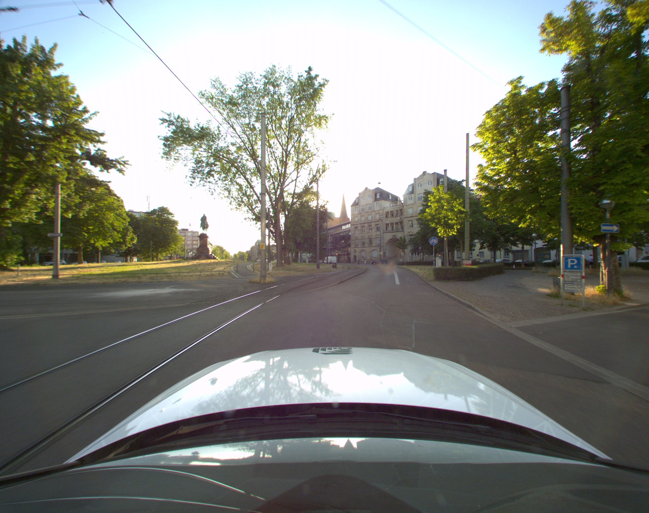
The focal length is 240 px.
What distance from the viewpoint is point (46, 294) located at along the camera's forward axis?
35.7 ft

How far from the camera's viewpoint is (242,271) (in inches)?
980

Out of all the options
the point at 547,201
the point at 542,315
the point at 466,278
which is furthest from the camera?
the point at 466,278

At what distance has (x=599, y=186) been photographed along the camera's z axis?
877 centimetres

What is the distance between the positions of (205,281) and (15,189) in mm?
19206

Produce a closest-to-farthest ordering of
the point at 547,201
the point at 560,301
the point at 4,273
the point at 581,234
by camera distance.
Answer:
the point at 560,301
the point at 581,234
the point at 547,201
the point at 4,273

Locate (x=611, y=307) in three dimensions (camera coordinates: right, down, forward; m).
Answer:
(9.07, 1.65, 7.80)

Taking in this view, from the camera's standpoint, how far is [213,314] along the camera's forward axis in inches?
280

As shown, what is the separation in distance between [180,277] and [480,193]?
71.5 feet

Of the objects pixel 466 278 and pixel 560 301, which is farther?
pixel 466 278

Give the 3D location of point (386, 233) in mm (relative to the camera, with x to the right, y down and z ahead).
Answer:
(18159, -6657, 76484)

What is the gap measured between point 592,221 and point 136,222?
89.8 m

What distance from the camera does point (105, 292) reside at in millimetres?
11378

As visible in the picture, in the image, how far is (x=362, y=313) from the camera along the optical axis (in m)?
6.97

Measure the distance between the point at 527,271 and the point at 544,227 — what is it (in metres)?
17.6

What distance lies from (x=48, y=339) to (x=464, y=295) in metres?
12.2

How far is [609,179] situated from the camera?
28.1ft

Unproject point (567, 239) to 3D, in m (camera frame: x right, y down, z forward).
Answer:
(9.24, -0.59, 9.40)

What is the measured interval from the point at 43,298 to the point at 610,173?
914 inches

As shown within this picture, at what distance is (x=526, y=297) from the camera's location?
9.68 meters

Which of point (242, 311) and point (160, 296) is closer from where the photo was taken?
point (242, 311)

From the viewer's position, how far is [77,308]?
25.4ft

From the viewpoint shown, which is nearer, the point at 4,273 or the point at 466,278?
the point at 466,278
